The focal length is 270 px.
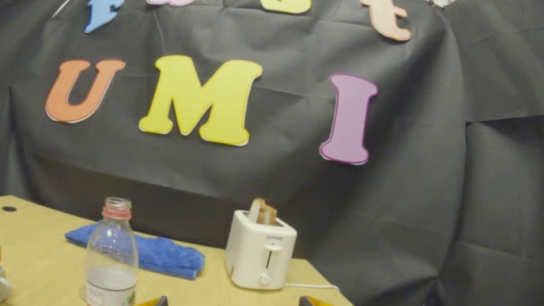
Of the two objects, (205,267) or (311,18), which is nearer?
(205,267)

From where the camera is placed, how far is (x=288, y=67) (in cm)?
81.1

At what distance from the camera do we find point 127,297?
0.201 metres

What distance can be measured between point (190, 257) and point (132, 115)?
56.7 centimetres

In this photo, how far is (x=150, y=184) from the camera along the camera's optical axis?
0.735 m

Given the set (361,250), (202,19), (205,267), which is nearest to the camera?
(205,267)

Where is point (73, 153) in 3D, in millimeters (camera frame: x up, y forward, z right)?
(24, 736, -710)

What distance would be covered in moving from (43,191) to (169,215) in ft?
1.871

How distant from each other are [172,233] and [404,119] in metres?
0.851

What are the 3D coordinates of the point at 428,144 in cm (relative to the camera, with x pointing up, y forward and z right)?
(4.9, 69.8, 48.6)

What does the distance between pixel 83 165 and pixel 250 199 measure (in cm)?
60.6

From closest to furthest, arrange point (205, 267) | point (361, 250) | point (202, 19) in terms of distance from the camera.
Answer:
point (205, 267)
point (361, 250)
point (202, 19)

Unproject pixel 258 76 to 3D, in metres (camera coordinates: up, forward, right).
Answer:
(0.282, 0.803, -0.037)

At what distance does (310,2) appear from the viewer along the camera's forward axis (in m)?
0.880

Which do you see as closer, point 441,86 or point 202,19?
point 441,86

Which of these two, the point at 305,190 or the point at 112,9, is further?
the point at 112,9

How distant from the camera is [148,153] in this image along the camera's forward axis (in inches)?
29.70

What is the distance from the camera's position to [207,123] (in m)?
0.775

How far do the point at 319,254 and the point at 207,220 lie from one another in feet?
1.231

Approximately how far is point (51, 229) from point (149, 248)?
0.319m

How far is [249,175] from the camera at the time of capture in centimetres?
75.2

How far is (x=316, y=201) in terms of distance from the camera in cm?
75.3

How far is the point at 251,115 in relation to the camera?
781 mm
